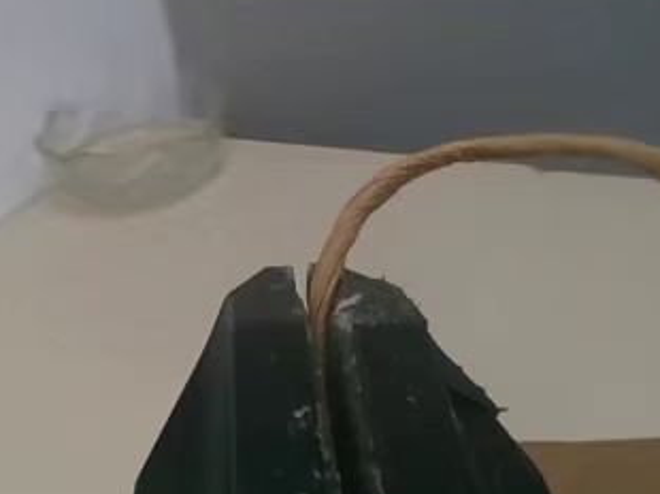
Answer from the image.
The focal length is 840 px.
point (339, 465) depth value (mm)	71
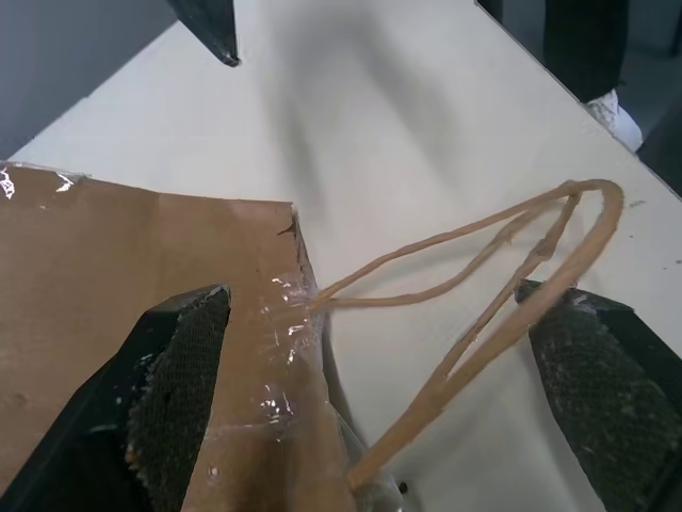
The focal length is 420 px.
point (21, 421) depth value (mm)	110
